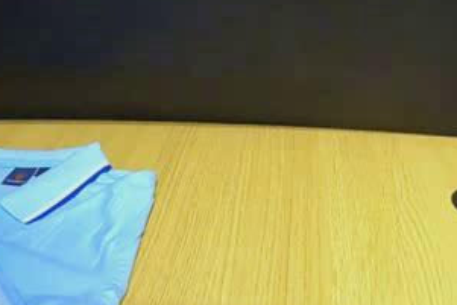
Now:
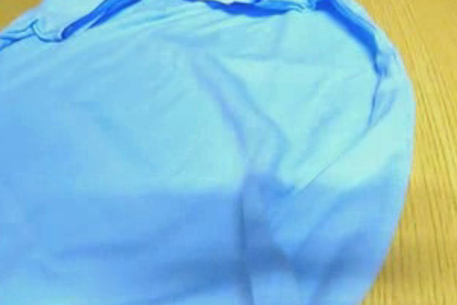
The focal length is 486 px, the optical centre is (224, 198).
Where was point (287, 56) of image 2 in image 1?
out of view
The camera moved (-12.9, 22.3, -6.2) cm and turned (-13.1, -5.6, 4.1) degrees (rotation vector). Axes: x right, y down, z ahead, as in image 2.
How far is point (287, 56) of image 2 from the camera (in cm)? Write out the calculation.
In image 1: out of view, so can't triangulate
Estimated depth: about 30.0 cm
